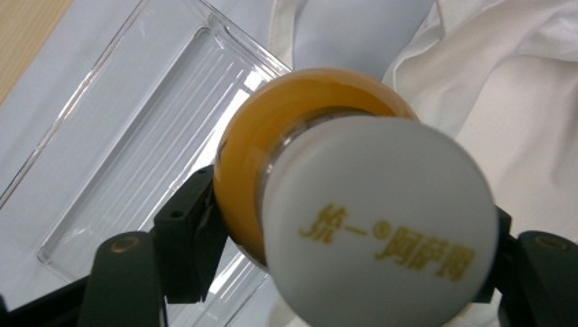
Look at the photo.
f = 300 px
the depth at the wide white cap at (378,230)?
The camera is 5.1 cm from the wide white cap at (378,230).
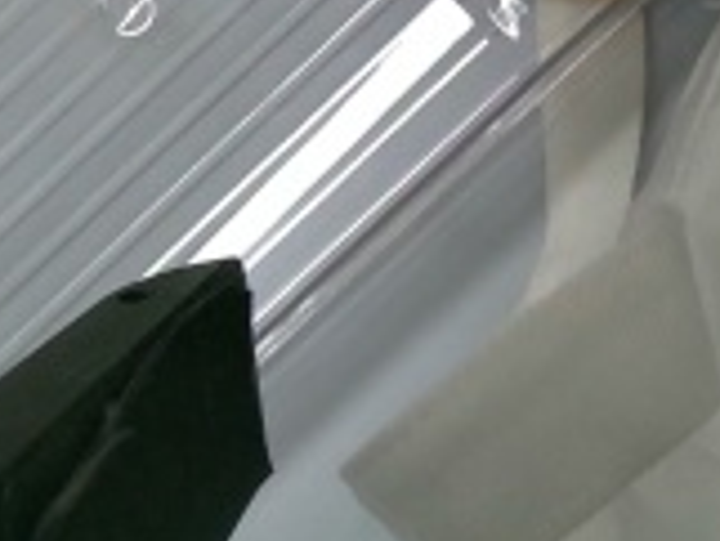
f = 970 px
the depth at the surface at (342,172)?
The camera is 22.2 cm from the surface at (342,172).
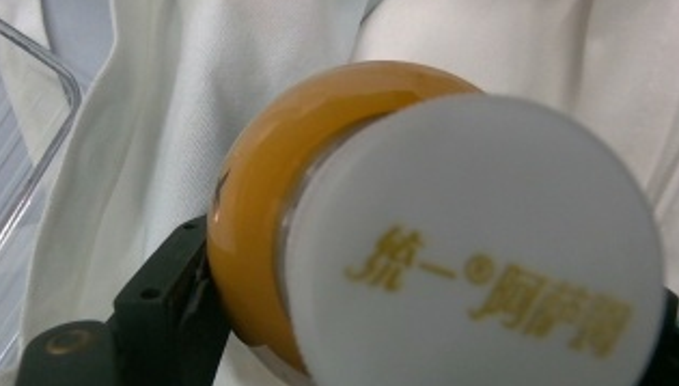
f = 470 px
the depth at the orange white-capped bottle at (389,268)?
The camera is 4.9 cm from the orange white-capped bottle at (389,268).
